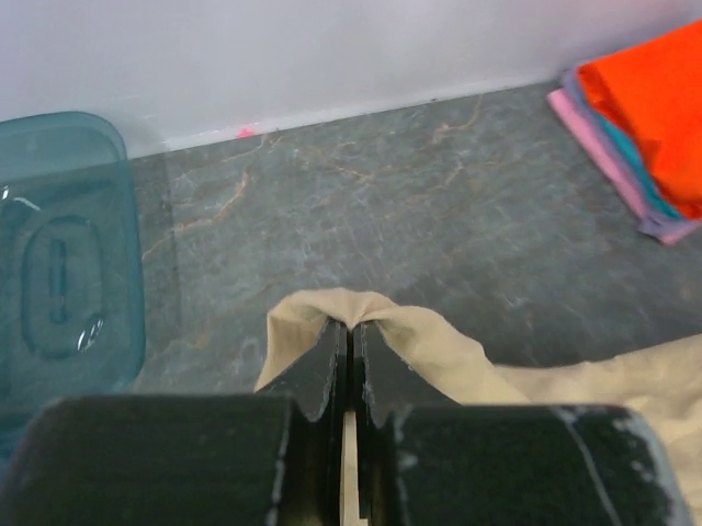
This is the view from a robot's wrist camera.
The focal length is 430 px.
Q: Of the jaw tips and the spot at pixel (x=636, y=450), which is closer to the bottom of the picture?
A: the spot at pixel (x=636, y=450)
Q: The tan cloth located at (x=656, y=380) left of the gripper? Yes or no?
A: no
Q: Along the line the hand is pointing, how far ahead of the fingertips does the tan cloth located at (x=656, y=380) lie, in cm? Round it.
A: about 10 cm
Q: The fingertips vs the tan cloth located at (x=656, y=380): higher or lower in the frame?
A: higher
